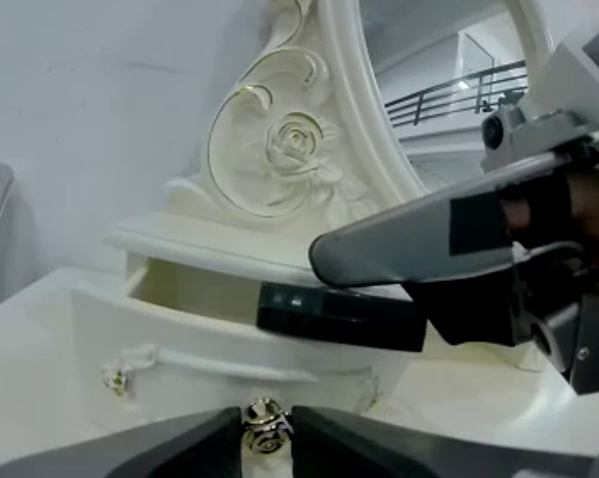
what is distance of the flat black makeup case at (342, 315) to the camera 3.9 inches
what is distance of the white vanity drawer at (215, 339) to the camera 3.6 inches
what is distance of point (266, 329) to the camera 3.8 inches
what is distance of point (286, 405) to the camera 3.9 inches
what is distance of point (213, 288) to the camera 5.6 inches
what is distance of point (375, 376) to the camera 4.6 inches
